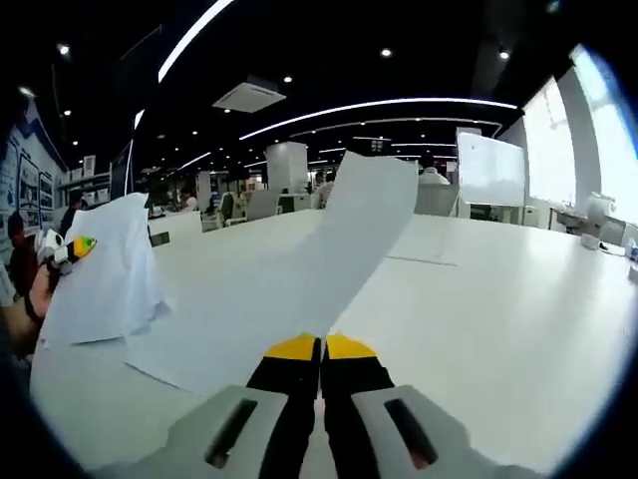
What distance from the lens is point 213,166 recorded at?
15.738ft

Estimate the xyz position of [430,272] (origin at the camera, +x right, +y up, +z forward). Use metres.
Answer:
(0.165, -0.045, 0.280)

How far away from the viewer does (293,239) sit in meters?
0.53

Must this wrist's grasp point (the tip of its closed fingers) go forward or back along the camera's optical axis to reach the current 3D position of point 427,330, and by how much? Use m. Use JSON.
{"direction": "forward", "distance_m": 0.034}

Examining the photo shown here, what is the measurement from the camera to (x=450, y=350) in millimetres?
131

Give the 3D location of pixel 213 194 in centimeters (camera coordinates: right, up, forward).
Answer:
(-276.0, 127.3, 491.9)

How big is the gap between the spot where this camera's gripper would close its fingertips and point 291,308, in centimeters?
10.2

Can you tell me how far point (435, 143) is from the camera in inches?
182.95

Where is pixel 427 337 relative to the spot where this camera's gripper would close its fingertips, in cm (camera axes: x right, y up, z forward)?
(8.3, -2.8, 2.5)

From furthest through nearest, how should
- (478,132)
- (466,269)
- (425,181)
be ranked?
(478,132) > (425,181) > (466,269)

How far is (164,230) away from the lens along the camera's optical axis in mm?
1583

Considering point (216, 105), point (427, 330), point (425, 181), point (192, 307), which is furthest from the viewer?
point (216, 105)

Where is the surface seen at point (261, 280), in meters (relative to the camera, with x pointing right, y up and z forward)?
(-0.082, -0.054, 0.289)

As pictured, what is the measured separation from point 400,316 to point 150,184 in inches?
261.91

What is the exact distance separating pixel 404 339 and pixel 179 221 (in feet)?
6.96

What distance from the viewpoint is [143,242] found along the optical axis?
0.23 metres

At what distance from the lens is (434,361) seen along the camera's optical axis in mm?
125

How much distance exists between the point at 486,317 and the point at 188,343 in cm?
29.6

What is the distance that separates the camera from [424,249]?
383mm

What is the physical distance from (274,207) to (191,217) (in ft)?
3.19

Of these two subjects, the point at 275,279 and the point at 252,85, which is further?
the point at 252,85

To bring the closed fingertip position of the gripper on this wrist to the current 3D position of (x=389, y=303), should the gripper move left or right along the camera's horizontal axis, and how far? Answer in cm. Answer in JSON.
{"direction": "right", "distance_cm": 6.5}

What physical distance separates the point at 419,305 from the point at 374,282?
0.07 m

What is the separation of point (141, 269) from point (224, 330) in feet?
0.48

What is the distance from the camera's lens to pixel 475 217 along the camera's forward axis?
286.0 centimetres

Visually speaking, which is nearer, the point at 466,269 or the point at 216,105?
the point at 466,269
